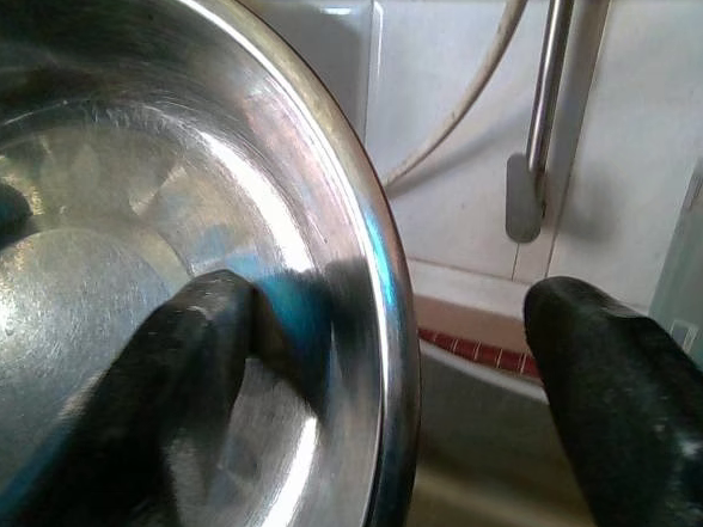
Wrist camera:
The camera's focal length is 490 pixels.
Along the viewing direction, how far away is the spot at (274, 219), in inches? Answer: 4.3
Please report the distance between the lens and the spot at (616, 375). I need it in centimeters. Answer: 6.8
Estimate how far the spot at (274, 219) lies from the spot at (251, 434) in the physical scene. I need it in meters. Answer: 0.049
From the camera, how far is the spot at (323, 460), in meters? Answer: 0.101
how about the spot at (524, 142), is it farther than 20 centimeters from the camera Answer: Yep.
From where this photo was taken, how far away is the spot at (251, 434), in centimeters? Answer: 10.9
